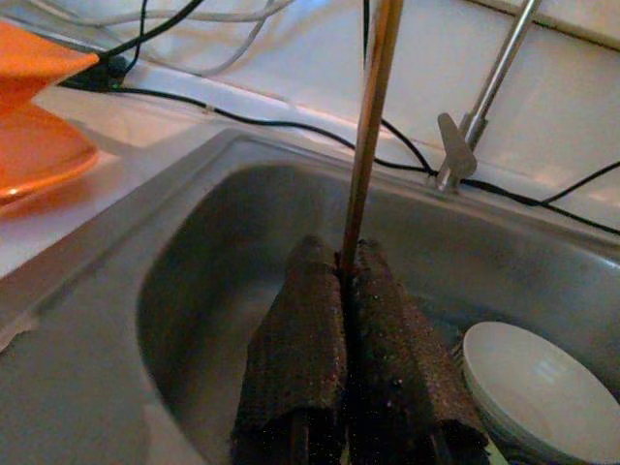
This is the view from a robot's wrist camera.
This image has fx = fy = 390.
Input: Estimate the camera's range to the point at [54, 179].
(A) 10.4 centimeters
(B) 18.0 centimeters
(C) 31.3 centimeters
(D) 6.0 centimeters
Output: (B)
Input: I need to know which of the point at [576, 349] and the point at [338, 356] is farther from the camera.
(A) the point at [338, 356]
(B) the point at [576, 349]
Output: (B)
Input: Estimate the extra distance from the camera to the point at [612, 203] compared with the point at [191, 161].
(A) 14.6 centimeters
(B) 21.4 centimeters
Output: (B)
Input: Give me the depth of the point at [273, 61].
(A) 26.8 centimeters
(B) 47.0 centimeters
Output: (B)
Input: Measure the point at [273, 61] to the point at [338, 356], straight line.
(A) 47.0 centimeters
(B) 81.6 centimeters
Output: (A)
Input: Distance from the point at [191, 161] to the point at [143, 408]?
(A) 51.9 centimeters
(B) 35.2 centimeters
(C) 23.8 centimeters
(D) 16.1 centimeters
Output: (C)
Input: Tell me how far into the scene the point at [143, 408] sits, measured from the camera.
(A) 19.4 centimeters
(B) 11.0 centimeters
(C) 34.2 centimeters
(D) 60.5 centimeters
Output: (B)
